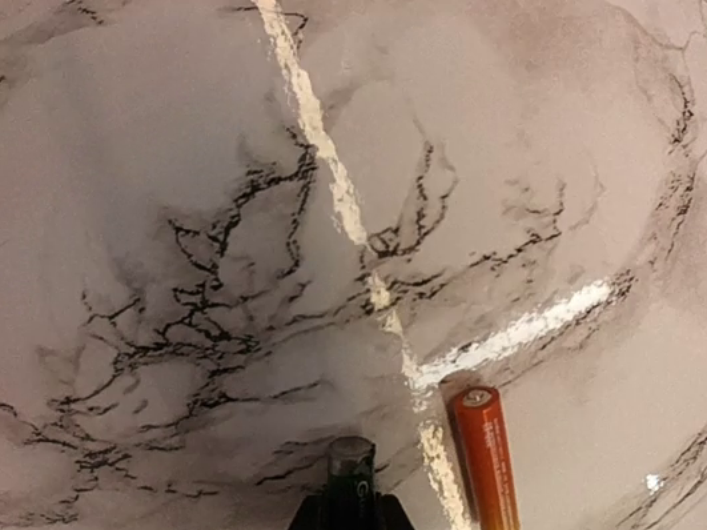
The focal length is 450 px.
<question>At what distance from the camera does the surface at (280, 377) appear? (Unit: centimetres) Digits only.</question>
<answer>8.8</answer>
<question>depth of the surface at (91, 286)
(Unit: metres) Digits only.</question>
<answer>0.080</answer>
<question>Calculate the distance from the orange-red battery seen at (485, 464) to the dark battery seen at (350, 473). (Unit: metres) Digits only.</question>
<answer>0.030</answer>
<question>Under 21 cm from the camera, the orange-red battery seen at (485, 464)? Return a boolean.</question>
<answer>true</answer>
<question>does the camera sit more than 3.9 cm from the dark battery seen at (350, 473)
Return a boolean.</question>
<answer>true</answer>
